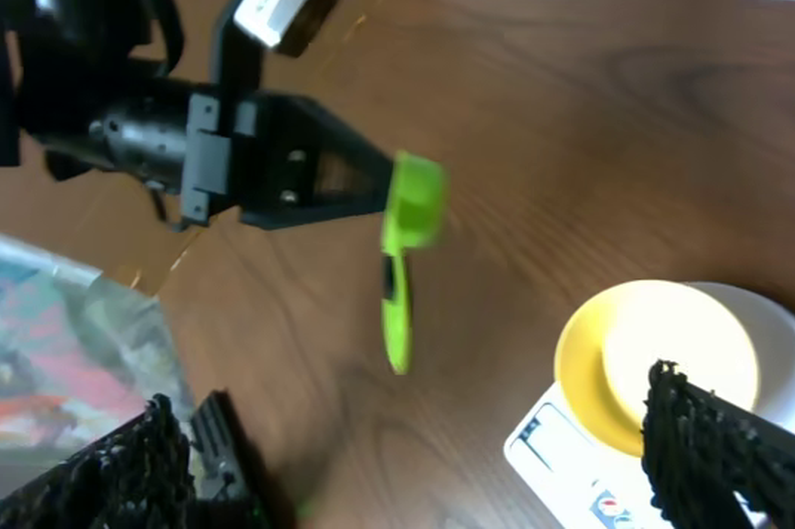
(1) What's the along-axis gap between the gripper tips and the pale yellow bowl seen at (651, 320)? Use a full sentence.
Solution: Along the gripper's pointing direction, the pale yellow bowl seen at (651, 320) lies ahead of the fingertips by 0.23 meters.
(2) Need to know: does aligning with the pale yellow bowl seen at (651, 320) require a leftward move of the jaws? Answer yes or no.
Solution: No.
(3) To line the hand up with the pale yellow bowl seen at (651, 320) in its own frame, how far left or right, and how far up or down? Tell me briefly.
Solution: The gripper should go 0.18 meters right and 0.11 meters down.
